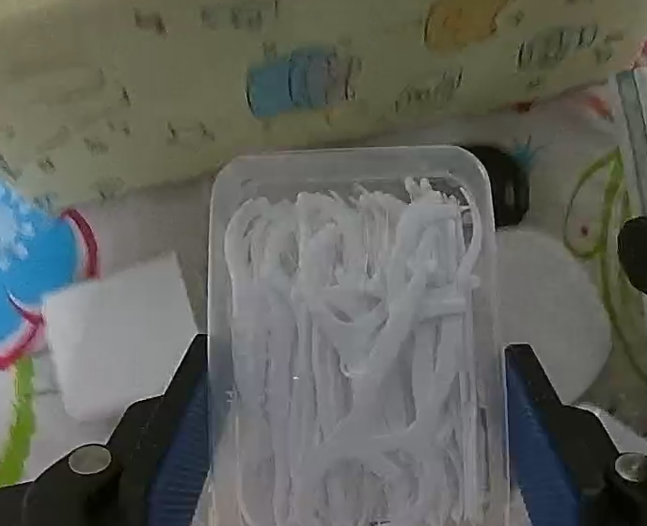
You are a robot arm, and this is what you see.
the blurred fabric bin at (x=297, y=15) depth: 10.9 centimeters
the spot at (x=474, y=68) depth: 14.4 centimeters
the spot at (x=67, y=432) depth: 17.1 centimeters
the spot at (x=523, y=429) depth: 9.3 centimeters
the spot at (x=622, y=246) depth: 13.2 centimeters
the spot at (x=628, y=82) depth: 11.7 centimeters
